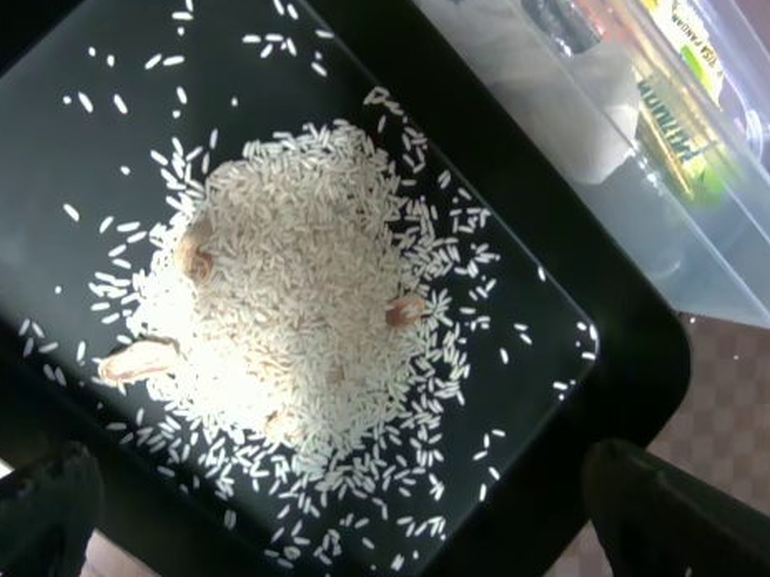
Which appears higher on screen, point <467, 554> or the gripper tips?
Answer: The gripper tips.
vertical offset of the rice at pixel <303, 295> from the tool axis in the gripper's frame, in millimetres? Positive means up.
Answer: -26
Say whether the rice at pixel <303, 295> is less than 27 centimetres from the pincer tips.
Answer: Yes.
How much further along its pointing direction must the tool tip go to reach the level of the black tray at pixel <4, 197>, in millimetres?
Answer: 107
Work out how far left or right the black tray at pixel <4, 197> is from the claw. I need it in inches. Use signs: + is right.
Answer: -4.5
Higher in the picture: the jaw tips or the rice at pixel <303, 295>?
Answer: The rice at pixel <303, 295>.
